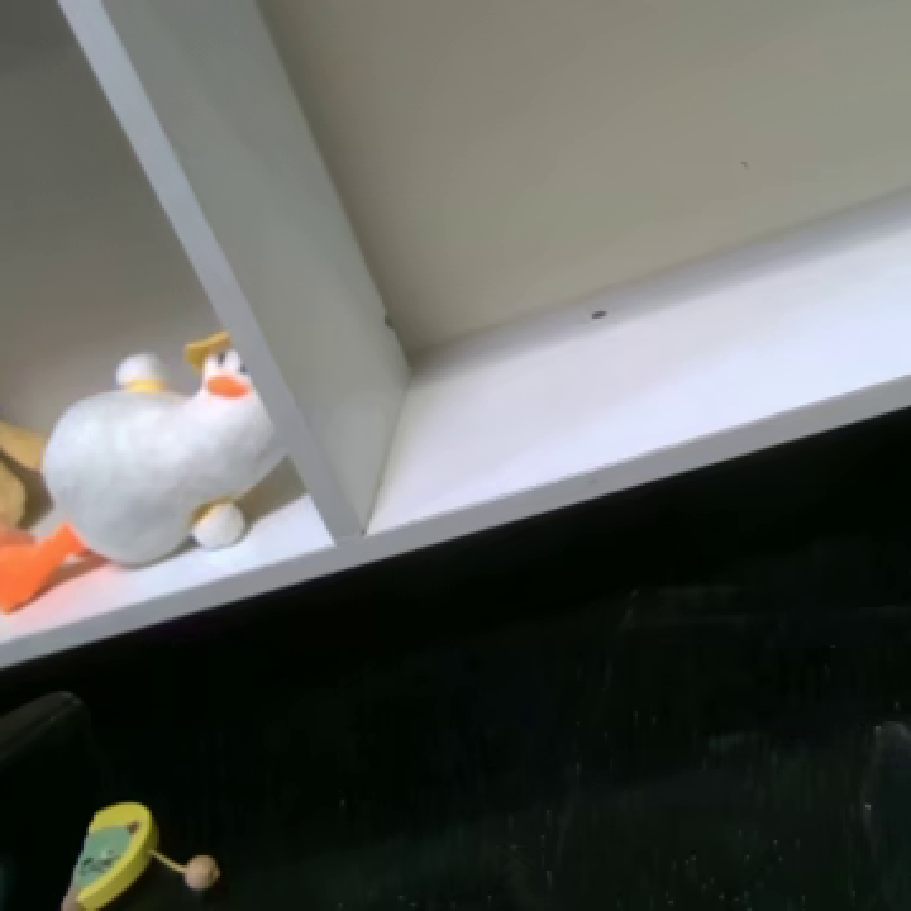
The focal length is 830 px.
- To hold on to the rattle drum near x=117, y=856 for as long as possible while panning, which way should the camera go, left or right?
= left
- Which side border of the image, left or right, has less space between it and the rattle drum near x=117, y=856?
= left
